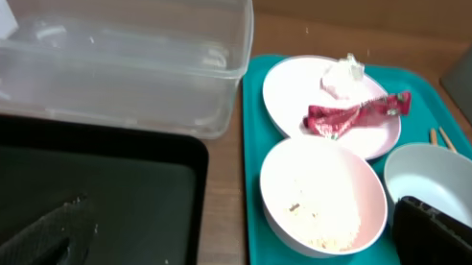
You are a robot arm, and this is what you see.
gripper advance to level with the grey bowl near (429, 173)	21 cm
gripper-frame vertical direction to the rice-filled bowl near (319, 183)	down
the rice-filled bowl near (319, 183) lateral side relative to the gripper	right
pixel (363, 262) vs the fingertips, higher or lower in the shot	lower
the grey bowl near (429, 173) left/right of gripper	right
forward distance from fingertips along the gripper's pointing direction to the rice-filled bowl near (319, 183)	18 cm
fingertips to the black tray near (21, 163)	31 cm
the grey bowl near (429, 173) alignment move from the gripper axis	right: 21 cm / down: 16 cm
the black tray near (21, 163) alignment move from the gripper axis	left: 22 cm / down: 12 cm
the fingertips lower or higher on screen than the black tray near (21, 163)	lower
